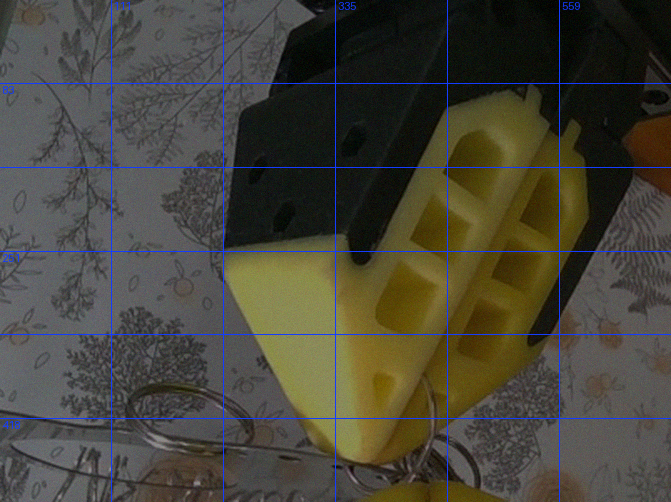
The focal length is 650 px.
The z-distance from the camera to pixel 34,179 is 12.9 inches.
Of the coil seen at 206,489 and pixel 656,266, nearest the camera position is the coil seen at 206,489.
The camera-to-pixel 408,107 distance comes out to 3.5 inches.
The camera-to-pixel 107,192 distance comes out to 13.2 inches.
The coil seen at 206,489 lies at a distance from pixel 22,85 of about 8.5 inches.
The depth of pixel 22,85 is 13.6 inches.
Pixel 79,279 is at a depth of 12.4 inches.
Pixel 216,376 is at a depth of 12.5 inches.
